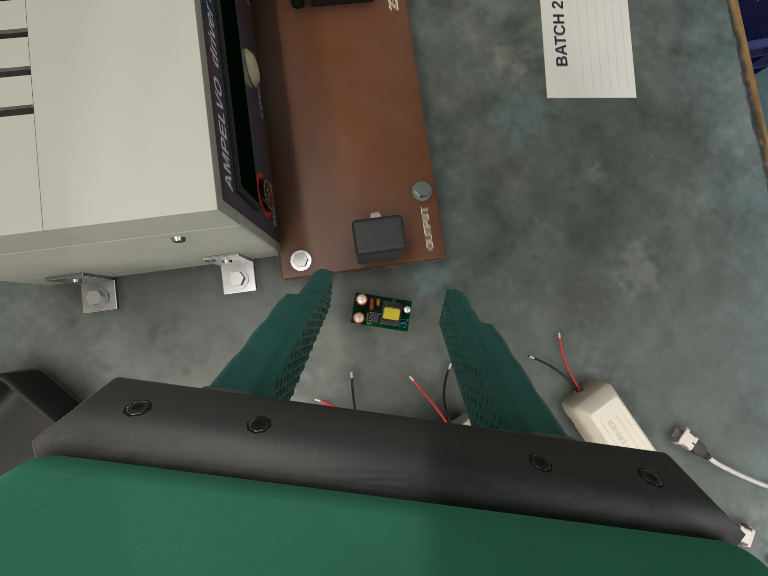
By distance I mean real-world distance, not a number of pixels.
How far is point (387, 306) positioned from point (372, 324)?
2.2 centimetres

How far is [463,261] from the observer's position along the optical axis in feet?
0.862

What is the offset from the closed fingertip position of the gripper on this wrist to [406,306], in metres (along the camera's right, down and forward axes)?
(0.014, 0.007, 0.033)

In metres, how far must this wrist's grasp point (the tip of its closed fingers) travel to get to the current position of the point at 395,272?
0.055

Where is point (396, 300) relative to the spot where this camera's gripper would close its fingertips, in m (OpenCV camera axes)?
(0.007, 0.004, 0.048)

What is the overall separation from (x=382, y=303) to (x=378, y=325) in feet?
0.060

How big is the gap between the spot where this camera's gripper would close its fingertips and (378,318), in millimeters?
46

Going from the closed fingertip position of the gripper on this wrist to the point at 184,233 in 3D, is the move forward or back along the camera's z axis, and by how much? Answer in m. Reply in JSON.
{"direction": "back", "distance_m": 0.040}

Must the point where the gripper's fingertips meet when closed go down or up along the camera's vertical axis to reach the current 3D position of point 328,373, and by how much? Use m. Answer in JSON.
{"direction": "down", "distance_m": 0.058}

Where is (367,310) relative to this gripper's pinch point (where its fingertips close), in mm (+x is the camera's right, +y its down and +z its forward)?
(-15, 11, 46)

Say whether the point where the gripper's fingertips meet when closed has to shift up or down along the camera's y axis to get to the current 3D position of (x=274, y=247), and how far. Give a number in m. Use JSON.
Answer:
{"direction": "up", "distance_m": 0.034}

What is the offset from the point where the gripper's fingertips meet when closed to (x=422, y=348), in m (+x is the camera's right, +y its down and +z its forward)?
(0.027, 0.040, 0.048)

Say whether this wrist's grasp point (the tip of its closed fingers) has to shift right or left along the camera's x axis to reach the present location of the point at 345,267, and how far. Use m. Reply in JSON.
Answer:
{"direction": "left", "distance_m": 0.030}

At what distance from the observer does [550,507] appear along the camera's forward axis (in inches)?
2.39

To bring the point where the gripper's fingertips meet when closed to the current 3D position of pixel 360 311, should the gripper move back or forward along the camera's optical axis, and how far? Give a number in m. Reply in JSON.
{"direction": "forward", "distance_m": 0.046}

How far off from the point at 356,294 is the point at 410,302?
0.136 ft

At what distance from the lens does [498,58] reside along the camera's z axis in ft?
0.906

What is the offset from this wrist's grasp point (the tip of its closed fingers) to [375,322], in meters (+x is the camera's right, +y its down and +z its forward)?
(-0.009, 0.020, 0.042)

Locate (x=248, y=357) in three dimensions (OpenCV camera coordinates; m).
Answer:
(-0.043, 0.022, 0.107)

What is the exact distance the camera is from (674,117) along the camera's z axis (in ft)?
0.920
